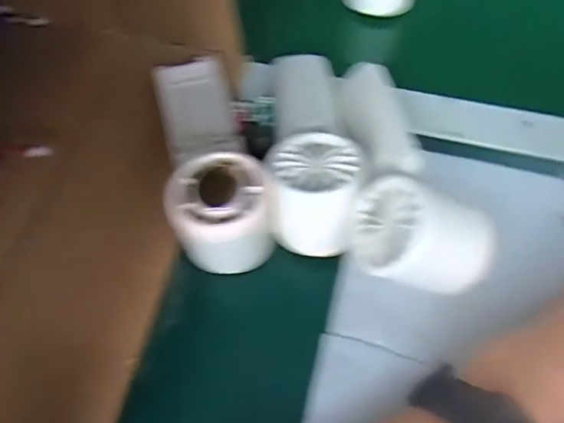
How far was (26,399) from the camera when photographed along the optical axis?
266 mm

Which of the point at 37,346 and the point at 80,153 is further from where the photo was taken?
the point at 80,153

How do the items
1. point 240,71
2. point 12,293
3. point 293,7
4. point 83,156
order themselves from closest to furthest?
point 12,293 < point 83,156 < point 240,71 < point 293,7

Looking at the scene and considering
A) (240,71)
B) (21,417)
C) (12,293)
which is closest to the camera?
(21,417)

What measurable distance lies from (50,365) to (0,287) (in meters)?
0.062

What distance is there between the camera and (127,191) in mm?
345

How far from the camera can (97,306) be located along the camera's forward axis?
302 millimetres

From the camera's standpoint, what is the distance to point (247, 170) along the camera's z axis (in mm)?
284

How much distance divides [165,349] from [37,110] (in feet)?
0.670

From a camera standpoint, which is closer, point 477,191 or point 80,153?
point 477,191

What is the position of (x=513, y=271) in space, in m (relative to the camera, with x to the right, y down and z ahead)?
(0.132, 0.034, 0.285)

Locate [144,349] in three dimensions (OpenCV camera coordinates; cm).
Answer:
(-7.6, 7.7, 27.8)

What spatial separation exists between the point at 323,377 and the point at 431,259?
8.7cm

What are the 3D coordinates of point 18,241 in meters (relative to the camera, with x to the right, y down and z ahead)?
(-0.166, 0.019, 0.317)

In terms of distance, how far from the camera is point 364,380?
0.266 meters

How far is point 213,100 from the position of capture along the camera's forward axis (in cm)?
35.1

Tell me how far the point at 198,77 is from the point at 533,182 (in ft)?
0.793

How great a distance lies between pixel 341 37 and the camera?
441 millimetres

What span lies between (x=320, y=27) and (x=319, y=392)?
1.022 feet

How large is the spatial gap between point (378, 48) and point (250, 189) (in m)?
0.239

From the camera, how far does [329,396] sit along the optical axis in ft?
0.865

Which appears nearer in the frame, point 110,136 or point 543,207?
point 543,207

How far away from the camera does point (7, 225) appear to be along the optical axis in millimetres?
319
